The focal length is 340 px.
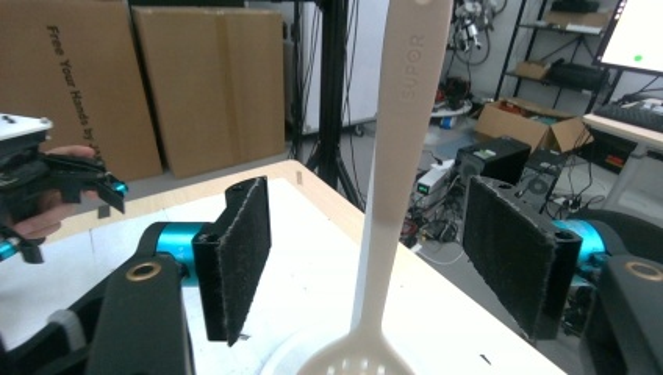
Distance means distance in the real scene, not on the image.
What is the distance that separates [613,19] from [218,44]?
174.2 cm

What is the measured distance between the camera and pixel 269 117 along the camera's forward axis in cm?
214.5

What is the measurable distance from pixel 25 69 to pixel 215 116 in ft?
2.685

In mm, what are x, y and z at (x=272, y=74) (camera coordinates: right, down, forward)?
(-347, -672, 2021)

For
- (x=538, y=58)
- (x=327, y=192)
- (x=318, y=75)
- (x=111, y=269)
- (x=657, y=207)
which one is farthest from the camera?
(x=538, y=58)

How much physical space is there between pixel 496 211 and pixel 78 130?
2.064 meters

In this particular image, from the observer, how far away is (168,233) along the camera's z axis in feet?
0.249

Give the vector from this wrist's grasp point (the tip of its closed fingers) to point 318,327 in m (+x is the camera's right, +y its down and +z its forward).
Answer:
(-0.026, 0.175, 0.326)

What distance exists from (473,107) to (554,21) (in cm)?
90.0

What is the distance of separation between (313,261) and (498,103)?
2.561m

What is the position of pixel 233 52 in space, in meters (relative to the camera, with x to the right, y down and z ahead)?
(-0.529, -0.733, 1.840)

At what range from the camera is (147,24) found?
1.563 meters

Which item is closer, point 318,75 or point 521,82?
point 318,75

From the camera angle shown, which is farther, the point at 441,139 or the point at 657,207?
the point at 441,139

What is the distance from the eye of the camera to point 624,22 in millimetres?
1259

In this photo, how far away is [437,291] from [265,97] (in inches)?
70.37

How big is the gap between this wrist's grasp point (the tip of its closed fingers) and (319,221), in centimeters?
54.4

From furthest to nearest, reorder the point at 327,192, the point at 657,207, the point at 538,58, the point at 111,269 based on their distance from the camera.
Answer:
the point at 538,58, the point at 657,207, the point at 327,192, the point at 111,269

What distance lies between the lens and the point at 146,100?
1.804m

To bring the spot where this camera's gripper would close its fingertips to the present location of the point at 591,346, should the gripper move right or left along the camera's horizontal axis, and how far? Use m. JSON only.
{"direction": "right", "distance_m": 0.043}

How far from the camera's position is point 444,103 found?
296.4 cm

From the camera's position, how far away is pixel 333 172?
5.436 ft

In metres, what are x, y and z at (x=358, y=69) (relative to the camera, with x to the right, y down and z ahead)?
(0.201, -0.859, 2.479)

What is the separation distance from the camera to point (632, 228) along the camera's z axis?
1.006 meters

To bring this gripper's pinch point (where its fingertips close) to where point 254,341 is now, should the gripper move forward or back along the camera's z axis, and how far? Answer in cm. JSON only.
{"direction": "forward", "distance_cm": 31.8}

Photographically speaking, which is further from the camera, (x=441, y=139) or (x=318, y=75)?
(x=441, y=139)

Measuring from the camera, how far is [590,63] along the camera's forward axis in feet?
8.619
